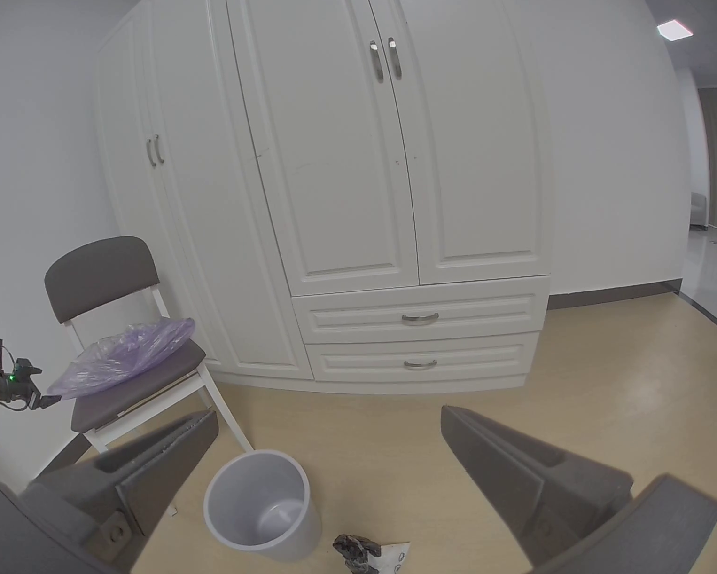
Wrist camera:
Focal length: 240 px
proximity winner pixel (x=548, y=339) vs pixel (x=179, y=134)	pixel (x=179, y=134)
pixel (x=412, y=326) observed depth	74 cm
sensor-to-pixel (x=227, y=376) distance	101 cm
pixel (x=502, y=99) vs pixel (x=540, y=380) closest	pixel (x=502, y=99)
pixel (x=227, y=376) to pixel (x=179, y=134) straight line	103 cm
